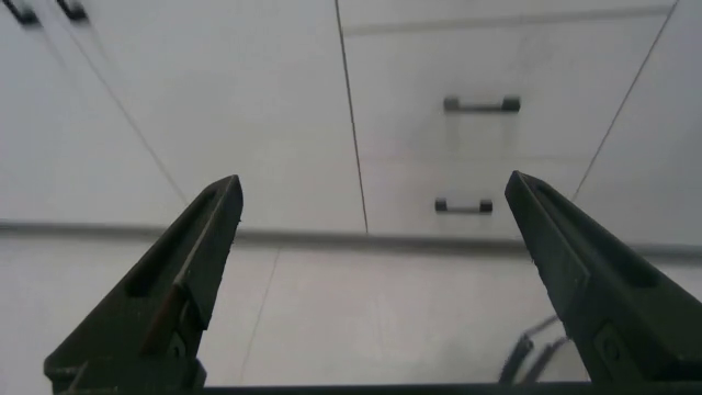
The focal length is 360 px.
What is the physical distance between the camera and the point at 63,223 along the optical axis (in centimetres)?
97.6

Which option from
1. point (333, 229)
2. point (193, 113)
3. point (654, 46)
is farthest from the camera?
point (333, 229)

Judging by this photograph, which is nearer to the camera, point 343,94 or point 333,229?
point 343,94

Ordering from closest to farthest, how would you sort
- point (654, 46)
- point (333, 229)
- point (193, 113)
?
point (654, 46)
point (193, 113)
point (333, 229)

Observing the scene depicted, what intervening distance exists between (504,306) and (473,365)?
0.487 ft

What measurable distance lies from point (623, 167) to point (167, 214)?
35.59 inches

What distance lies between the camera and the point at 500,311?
758 millimetres

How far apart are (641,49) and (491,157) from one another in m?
0.227

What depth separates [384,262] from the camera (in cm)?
86.0

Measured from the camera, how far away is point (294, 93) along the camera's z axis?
54.4 cm

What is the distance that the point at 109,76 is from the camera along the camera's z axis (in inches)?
21.94

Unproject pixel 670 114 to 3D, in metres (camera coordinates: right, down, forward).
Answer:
(0.451, -0.120, 0.501)

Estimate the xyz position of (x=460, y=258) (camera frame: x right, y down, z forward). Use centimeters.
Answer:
(26.3, 13.7, 85.1)

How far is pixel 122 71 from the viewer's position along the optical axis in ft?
1.797

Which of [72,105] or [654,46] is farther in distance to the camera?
[72,105]

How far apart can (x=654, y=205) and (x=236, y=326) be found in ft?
2.789

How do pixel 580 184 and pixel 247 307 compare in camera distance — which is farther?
pixel 247 307

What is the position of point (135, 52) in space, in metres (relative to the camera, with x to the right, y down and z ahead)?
(-0.309, -0.215, 0.522)

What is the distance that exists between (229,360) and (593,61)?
2.641 feet

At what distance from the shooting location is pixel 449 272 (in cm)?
82.8

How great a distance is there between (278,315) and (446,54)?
24.42 inches

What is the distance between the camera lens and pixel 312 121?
0.579 m

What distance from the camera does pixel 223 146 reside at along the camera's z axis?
64.2cm
